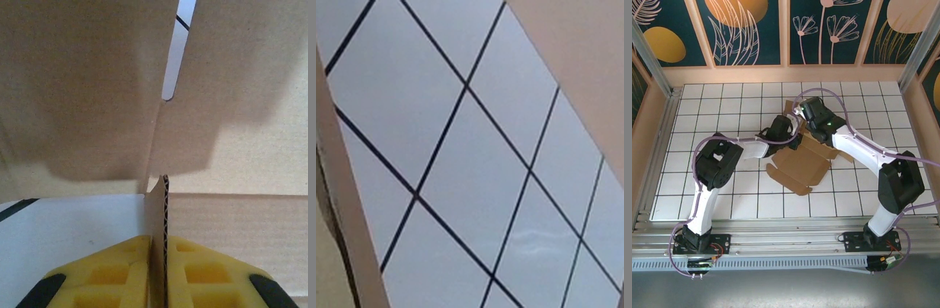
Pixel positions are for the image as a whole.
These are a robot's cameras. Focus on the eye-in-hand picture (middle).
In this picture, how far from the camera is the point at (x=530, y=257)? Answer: 0.474m
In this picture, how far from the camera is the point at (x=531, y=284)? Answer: 0.472m
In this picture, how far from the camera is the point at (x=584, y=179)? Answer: 0.560m
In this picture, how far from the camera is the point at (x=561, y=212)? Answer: 0.519m
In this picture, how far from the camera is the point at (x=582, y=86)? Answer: 0.533m
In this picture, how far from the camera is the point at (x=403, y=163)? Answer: 0.365m
